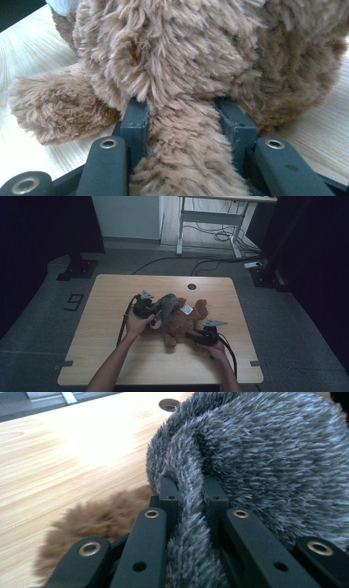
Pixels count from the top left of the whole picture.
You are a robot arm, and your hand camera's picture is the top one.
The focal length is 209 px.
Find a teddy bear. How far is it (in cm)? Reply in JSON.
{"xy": [188, 165], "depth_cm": 6.7}
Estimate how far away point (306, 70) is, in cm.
8.6
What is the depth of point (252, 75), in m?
0.083
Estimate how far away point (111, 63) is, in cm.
8.1
